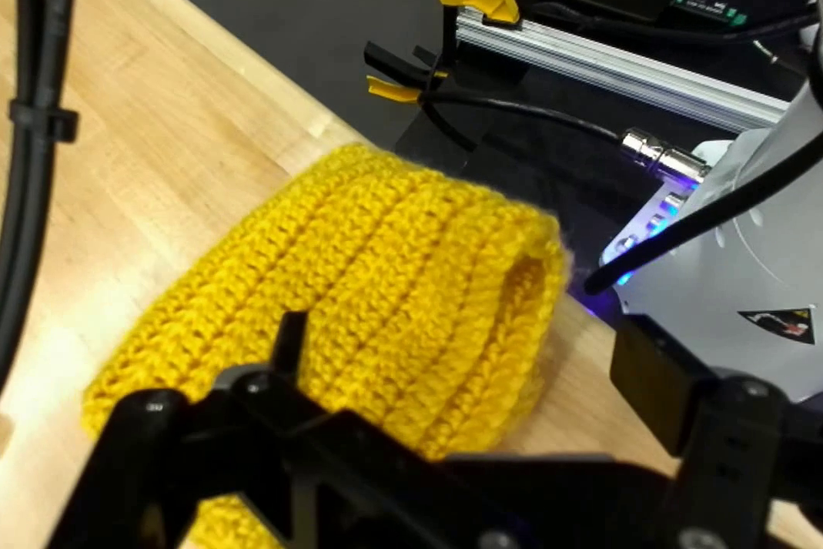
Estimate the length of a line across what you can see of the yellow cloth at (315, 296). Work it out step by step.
Real span ≈ 15.2 cm
Edge pixels: (173, 286), (551, 313)
Span in the image = √((551 − 173)² + (313 − 286)²) = 379 px
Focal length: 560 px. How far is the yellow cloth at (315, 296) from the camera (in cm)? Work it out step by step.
Distance from the camera = focal length × real span ÷ span in the image = 560 × 15.2 ÷ 379 = 22.5 cm
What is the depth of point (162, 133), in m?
0.33
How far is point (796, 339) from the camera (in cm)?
31.3
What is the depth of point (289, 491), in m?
0.10
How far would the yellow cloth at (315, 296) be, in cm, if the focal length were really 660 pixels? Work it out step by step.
Distance from the camera = focal length × real span ÷ span in the image = 660 × 15.2 ÷ 379 = 26.5 cm
